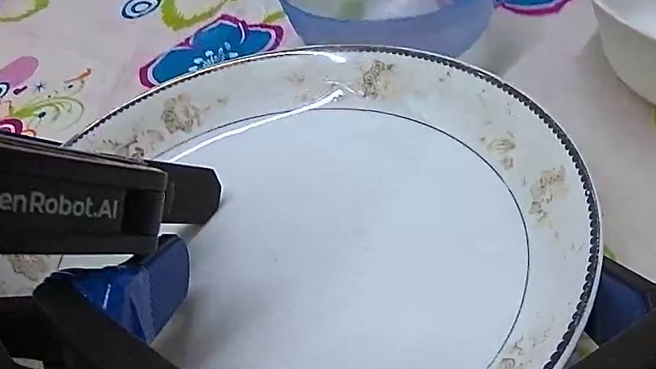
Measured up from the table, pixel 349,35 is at 4.4 cm.
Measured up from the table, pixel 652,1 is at 1.5 cm.
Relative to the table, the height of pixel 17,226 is 9.7 cm.
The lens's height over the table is 15.6 cm.
